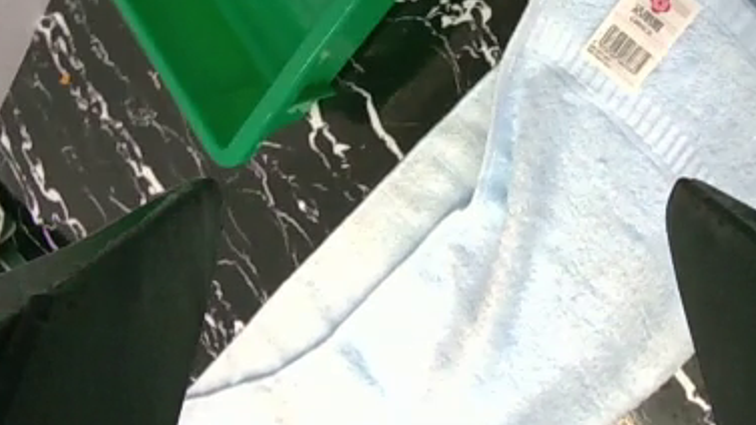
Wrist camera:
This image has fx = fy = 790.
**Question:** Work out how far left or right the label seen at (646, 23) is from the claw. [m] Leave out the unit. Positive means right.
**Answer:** 0.087

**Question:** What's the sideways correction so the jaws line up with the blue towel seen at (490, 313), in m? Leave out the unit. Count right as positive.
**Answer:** 0.023

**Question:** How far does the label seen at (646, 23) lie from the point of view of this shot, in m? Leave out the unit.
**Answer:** 0.341

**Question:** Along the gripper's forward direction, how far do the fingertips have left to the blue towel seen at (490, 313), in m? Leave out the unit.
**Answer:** 0.102

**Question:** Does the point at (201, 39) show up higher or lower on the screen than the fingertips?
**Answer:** higher

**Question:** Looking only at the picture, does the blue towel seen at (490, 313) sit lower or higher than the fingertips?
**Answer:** lower

